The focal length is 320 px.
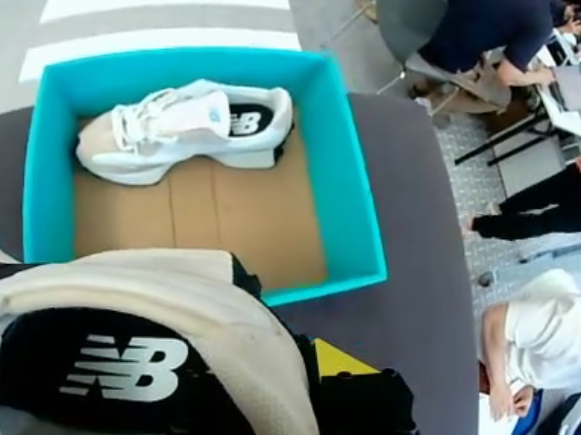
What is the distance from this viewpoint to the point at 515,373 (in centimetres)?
76.0

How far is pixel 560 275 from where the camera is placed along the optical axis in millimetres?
711

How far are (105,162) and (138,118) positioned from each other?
0.069 meters

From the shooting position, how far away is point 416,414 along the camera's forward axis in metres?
0.464

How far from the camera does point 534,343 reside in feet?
2.072

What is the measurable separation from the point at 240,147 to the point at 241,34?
1379 millimetres

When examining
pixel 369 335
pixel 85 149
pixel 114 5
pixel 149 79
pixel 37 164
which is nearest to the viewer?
pixel 37 164

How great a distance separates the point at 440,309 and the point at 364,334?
0.172 metres

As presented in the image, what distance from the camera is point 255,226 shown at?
445mm

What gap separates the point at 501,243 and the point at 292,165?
6.123 feet

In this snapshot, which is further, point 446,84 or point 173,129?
point 446,84

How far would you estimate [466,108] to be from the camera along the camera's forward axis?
1436mm

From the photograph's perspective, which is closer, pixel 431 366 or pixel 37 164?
pixel 37 164

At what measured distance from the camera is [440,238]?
21.94 inches

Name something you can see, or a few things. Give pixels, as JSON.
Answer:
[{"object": "dark insole", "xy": [99, 375]}]

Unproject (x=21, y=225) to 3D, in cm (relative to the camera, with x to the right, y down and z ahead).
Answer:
(-38.4, 0.8, 33.8)

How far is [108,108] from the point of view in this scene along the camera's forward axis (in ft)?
1.272

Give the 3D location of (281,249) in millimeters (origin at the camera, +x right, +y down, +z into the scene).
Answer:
(-13, 45, 449)
